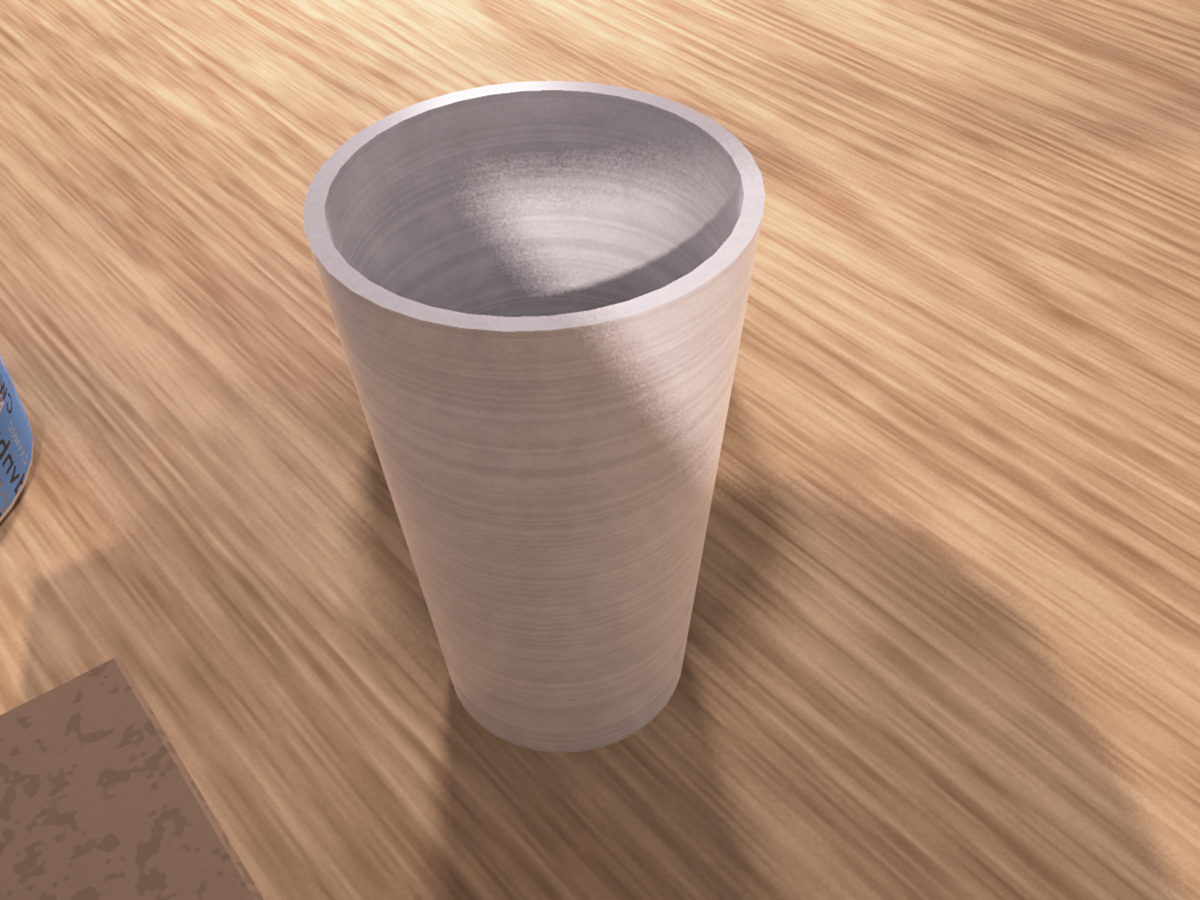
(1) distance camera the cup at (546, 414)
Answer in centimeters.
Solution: 17.8 centimeters
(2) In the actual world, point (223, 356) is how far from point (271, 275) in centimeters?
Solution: 3.5 centimeters
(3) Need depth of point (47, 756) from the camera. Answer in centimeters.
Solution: 14.6 centimeters
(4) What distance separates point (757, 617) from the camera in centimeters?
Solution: 26.9 centimeters
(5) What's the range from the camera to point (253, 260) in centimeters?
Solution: 36.7 centimeters
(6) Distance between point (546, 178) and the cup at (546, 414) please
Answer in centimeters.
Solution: 6.0 centimeters
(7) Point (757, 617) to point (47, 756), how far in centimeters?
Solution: 15.4 centimeters
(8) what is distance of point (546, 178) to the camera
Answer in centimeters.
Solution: 22.2 centimeters
